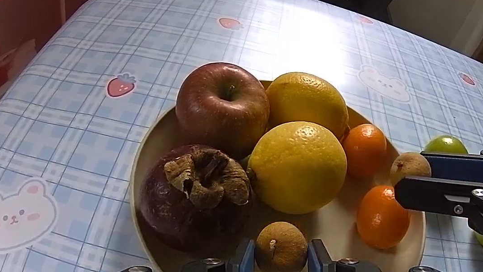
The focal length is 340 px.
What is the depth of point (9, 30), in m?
0.500
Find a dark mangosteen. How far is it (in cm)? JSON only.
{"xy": [196, 197], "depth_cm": 14.9}
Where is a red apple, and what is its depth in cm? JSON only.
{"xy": [223, 109], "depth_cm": 18.9}
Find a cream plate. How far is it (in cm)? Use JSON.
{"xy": [151, 149], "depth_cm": 20.3}
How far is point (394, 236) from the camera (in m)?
0.202
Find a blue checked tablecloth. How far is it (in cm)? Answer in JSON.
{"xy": [61, 131], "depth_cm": 21.7}
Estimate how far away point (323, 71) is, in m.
0.343
